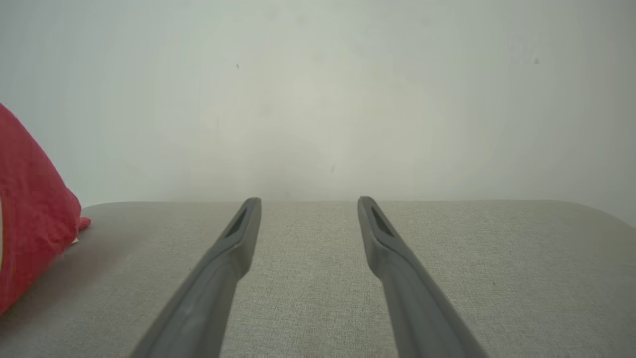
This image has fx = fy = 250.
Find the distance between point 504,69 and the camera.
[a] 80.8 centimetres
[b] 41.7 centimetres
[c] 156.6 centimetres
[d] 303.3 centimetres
b
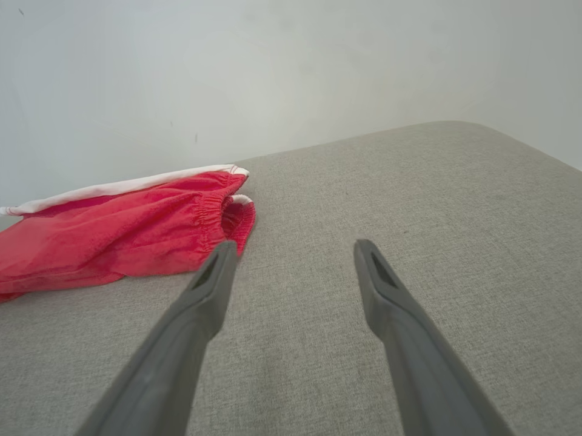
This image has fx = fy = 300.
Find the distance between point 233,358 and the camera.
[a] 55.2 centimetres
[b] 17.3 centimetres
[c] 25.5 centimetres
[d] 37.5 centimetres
b
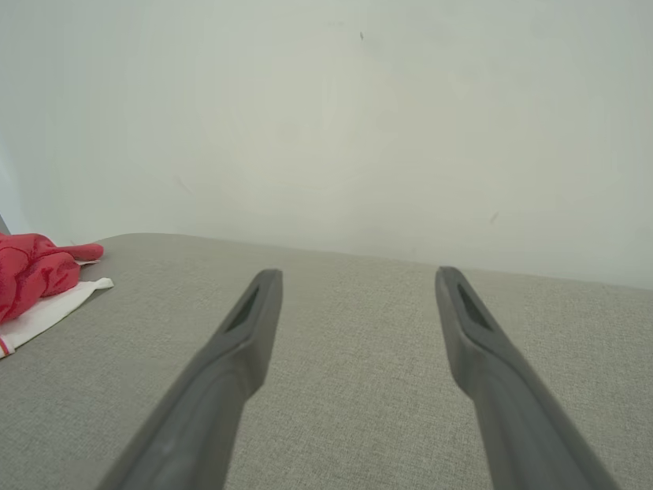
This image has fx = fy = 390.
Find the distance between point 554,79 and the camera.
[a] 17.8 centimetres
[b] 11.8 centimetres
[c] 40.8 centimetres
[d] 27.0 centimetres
c
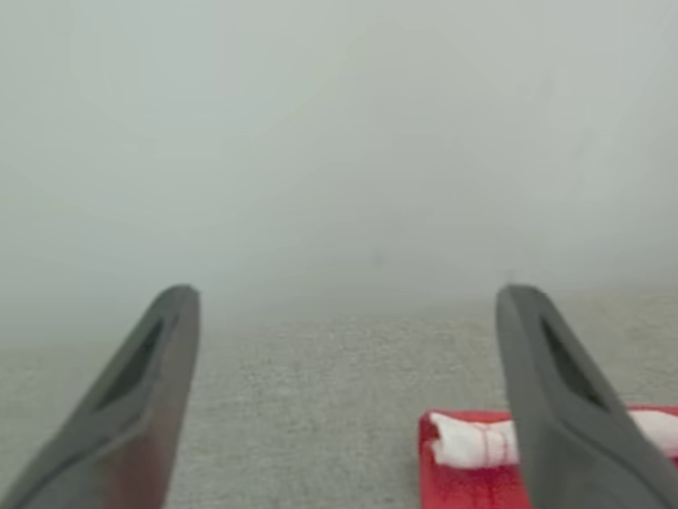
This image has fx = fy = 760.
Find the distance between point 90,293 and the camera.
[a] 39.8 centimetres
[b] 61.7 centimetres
a
